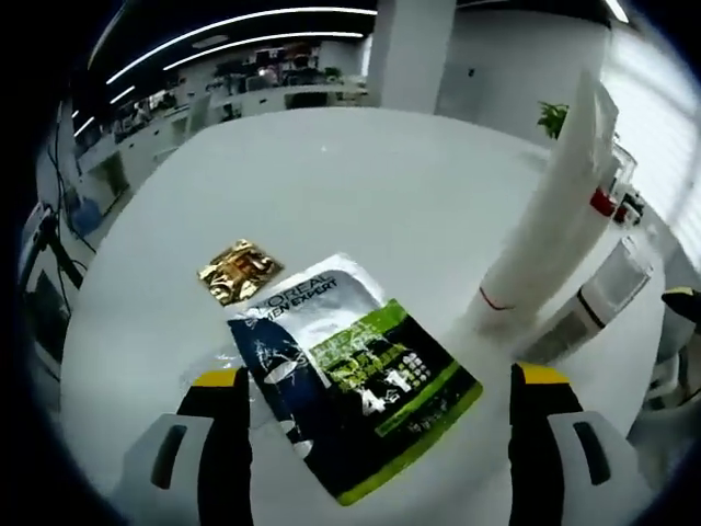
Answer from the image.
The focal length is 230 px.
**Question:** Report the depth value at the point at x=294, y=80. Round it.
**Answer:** 235 cm

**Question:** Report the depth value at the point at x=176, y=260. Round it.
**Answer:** 18 cm

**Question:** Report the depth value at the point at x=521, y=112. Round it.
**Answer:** 165 cm

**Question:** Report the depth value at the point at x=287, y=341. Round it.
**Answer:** 14 cm

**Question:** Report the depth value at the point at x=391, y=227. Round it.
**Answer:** 24 cm

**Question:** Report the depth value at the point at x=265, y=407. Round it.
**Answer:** 11 cm

